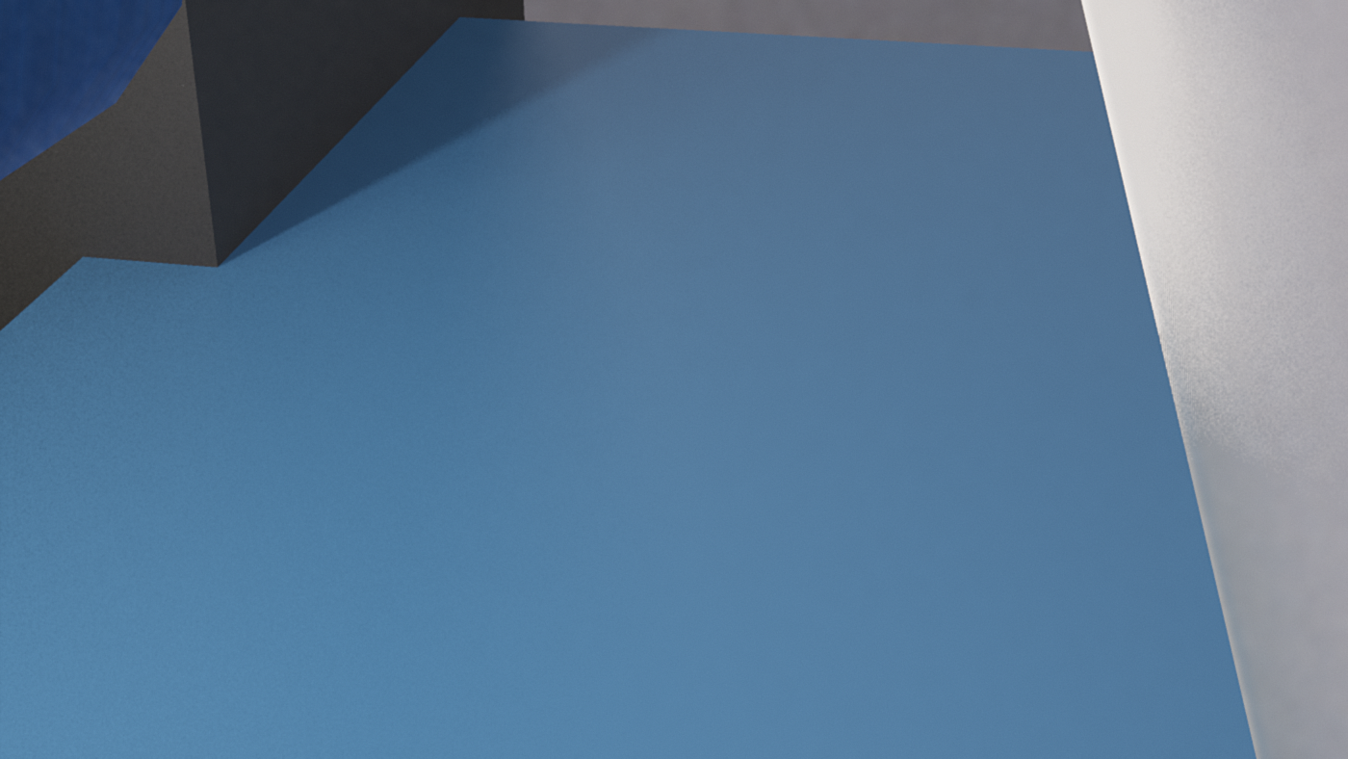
(1) I need the depth offset of the point at x=96, y=240 relative to the point at x=1241, y=154, please.
Solution: 80.1 cm.
(2) If I'm looking through this camera, how far away is the point at x=1184, y=167?
Solution: 27.7 cm.
(3) How far is the point at x=1205, y=376 from the point at x=1297, y=96?
Solution: 4.6 cm.
(4) Estimate depth: the point at x=1205, y=376.
Solution: 29.3 cm.
(5) Compare the depth of the point at x=972, y=388 and the point at x=1297, y=96. Which is farther?
Solution: The point at x=972, y=388.
(6) Distance between the point at x=972, y=388 and the point at x=96, y=240 please
Solution: 44.6 cm.
(7) How far is the point at x=349, y=335 from me, looking through this camera?
Solution: 99.3 cm.
